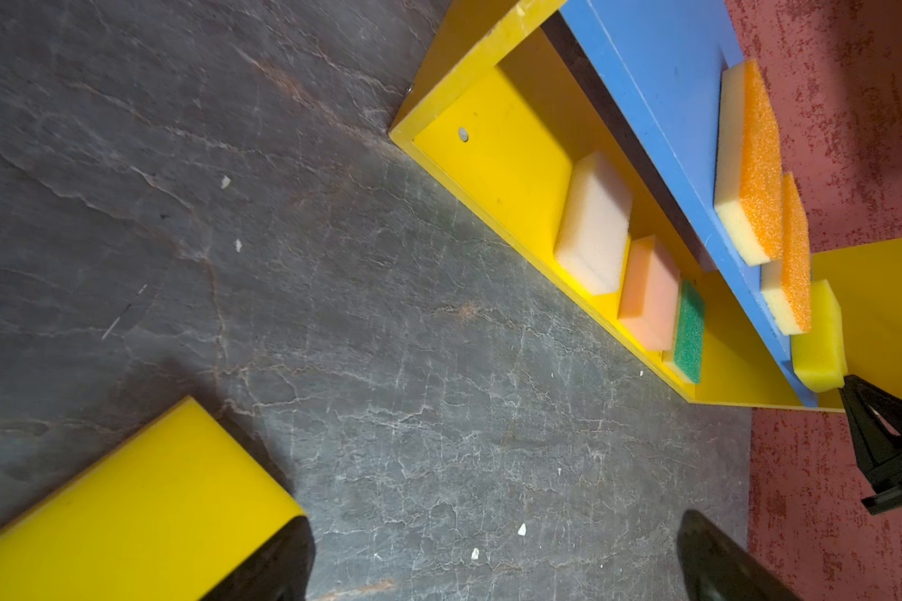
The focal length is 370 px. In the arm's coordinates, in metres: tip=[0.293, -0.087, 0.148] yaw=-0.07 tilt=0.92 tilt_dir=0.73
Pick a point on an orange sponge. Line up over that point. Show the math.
Orange sponge: pixel (748, 186)
Where the gripper would land: (312, 456)
Gap right in the picture: about 0.185 m
Gap up in the picture: about 0.144 m
Picture right, in the arm's axes = (cos(yaw), sin(yaw)) = (cos(-0.07), sin(-0.07)) = (0.998, -0.070)
Picture up, in the arm's axes = (-sin(yaw), cos(yaw)) = (0.070, 0.998)
Move = gap right * picture right + gap up * picture up = 0.185 * (0.998, -0.070) + 0.144 * (0.070, 0.998) = (0.195, 0.131) m
New position = tip + move = (0.293, -0.087) + (0.195, 0.131) = (0.488, 0.044) m
Length of the move = sqrt(0.195^2 + 0.131^2) = 0.235 m
Lined up before moving (within 0.02 m)? 0.235 >= 0.02, so no
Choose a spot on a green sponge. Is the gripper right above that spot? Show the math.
Green sponge: pixel (683, 359)
Where the gripper would land: (312, 456)
Gap right in the picture: about 0.420 m
Gap up in the picture: about 0.062 m
Picture right, in the arm's axes = (cos(yaw), sin(yaw)) = (cos(-0.07), sin(-0.07)) = (0.998, -0.070)
Picture up, in the arm's axes = (-sin(yaw), cos(yaw)) = (0.070, 0.998)
Move = gap right * picture right + gap up * picture up = 0.420 * (0.998, -0.070) + 0.062 * (0.070, 0.998) = (0.423, 0.032) m
New position = tip + move = (0.293, -0.087) + (0.423, 0.032) = (0.716, -0.055) m
Length of the move = sqrt(0.423^2 + 0.032^2) = 0.424 m
Lined up (within 0.02 m)? 0.424 >= 0.02, so no
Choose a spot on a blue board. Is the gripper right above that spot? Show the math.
Blue board: pixel (661, 48)
Where the gripper would land: (312, 456)
Gap right in the picture: about 0.112 m
Gap up in the picture: about 0.196 m
Picture right, in the arm's axes = (cos(yaw), sin(yaw)) = (cos(-0.07), sin(-0.07)) = (0.998, -0.070)
Picture up, in the arm's axes = (-sin(yaw), cos(yaw)) = (0.070, 0.998)
Move = gap right * picture right + gap up * picture up = 0.112 * (0.998, -0.070) + 0.196 * (0.070, 0.998) = (0.125, 0.188) m
New position = tip + move = (0.293, -0.087) + (0.125, 0.188) = (0.418, 0.101) m
Length of the move = sqrt(0.125^2 + 0.188^2) = 0.226 m
Lined up (within 0.02 m)? 0.226 >= 0.02, so no
